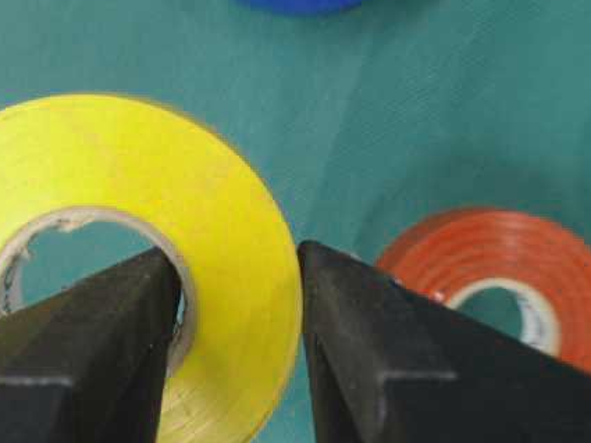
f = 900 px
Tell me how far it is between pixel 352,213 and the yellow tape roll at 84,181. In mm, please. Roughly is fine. ~136 millimeters.
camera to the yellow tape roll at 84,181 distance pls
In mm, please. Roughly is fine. ~134 millimeters.
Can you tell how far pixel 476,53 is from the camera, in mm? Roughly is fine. ~256 millimeters.
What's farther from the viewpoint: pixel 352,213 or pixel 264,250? Pixel 352,213.
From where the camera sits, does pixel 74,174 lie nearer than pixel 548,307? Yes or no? Yes.
